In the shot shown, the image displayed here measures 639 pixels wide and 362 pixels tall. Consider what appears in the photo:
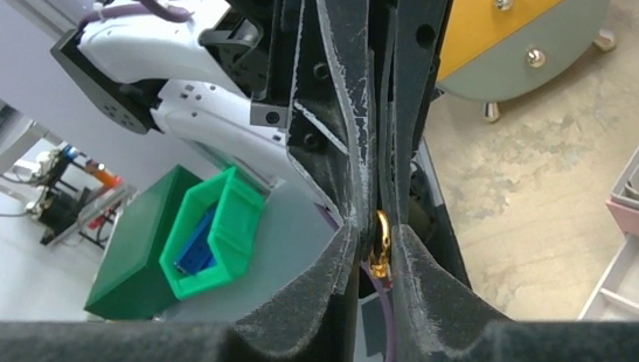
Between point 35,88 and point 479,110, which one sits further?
point 35,88

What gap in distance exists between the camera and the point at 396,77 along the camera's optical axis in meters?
0.17

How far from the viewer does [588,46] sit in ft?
1.76

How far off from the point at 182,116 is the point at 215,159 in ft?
1.02

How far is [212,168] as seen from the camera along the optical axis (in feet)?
3.12

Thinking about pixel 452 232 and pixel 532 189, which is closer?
pixel 532 189

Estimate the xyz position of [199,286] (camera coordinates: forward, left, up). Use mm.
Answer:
(772, 174, -156)

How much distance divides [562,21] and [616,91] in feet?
0.31

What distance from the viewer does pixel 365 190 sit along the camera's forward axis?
158 mm

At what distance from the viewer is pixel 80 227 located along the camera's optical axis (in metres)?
1.59

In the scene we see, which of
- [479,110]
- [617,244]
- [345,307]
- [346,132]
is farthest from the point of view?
[479,110]

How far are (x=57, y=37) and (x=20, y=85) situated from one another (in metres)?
0.19

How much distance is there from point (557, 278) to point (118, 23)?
17.50 inches

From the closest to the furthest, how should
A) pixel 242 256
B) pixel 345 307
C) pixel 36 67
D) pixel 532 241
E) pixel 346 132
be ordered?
pixel 345 307 → pixel 346 132 → pixel 532 241 → pixel 242 256 → pixel 36 67

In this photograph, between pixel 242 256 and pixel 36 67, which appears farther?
pixel 36 67

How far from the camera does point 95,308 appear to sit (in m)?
0.84

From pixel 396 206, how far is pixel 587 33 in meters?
0.49

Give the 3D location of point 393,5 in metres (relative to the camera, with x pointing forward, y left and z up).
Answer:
(0.181, -0.027, 0.063)

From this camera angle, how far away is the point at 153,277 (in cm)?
79.9

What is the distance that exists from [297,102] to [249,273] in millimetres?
586

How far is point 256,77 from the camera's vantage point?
0.34 metres

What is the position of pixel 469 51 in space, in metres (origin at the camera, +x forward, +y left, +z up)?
(0.543, -0.165, 0.142)

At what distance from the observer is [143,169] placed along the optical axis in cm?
97.9
